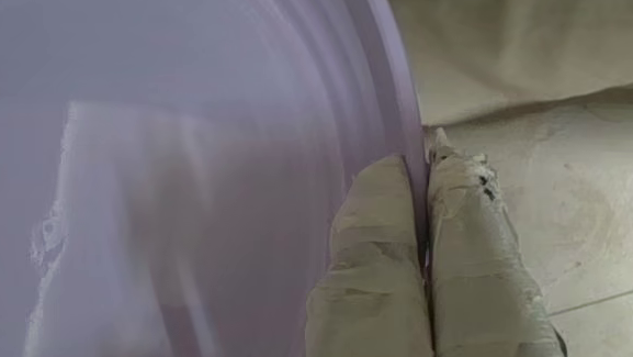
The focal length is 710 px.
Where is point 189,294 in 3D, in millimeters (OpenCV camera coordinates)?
(-31, 29, 175)

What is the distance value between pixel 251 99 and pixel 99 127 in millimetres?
44

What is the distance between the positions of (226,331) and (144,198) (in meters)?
0.039

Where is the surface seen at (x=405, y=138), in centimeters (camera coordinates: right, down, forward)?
(1.6, -0.7, 12.9)

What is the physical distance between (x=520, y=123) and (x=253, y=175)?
86.6cm

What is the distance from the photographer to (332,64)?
0.151 metres

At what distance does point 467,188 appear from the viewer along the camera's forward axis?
11.7cm

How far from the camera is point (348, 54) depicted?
0.147 meters

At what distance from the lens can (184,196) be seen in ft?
0.575

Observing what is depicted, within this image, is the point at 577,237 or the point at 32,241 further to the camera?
the point at 577,237

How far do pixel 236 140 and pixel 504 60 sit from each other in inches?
19.63

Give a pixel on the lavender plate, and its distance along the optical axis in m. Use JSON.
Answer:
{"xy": [19, 198], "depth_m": 0.190}

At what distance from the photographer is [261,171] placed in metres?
0.166

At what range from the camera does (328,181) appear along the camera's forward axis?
0.515 ft

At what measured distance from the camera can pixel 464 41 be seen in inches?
23.91

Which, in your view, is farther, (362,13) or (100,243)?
(100,243)

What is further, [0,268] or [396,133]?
[0,268]

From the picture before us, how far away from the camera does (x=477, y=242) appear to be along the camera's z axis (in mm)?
105
